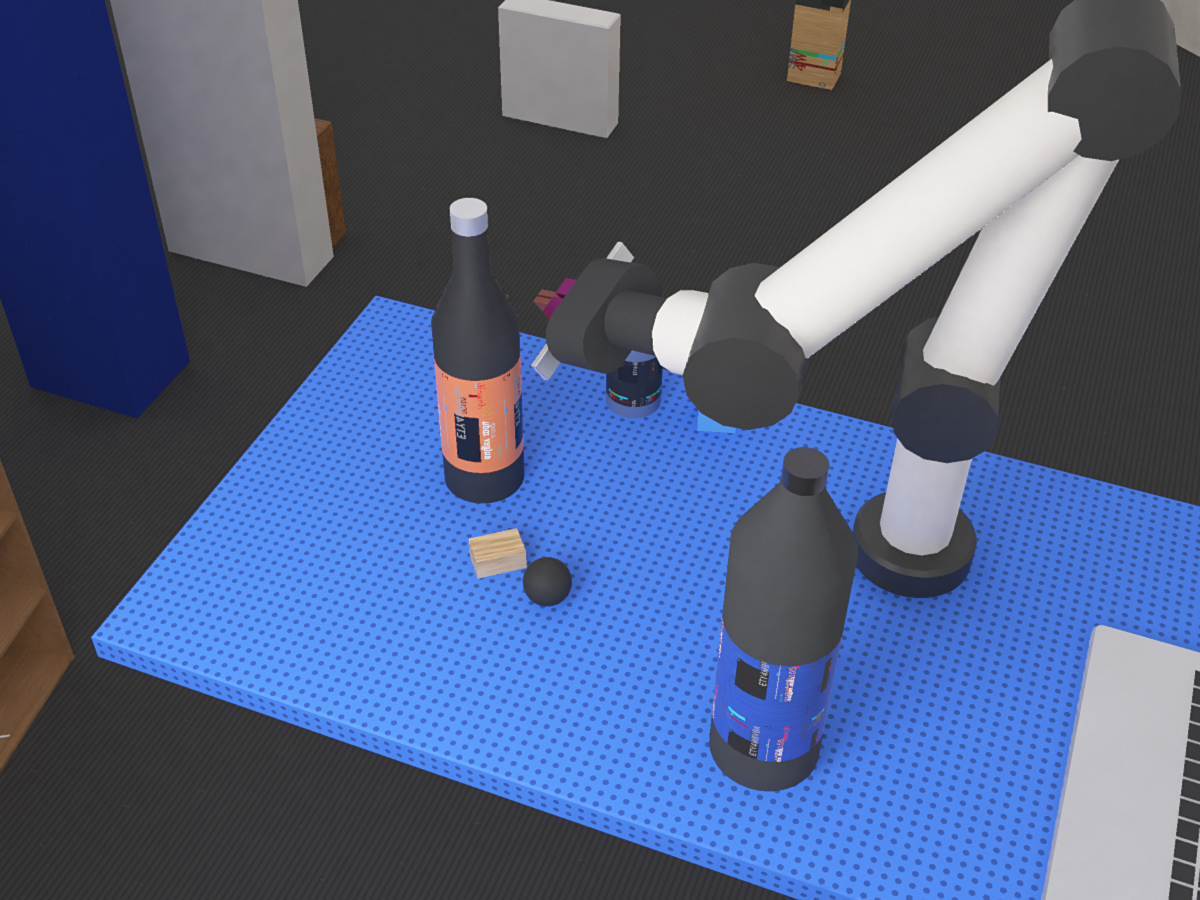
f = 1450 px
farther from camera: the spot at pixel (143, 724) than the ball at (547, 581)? yep
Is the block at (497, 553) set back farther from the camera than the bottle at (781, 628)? yep
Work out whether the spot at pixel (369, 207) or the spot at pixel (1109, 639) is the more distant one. It would be the spot at pixel (369, 207).
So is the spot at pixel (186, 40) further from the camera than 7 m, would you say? nope
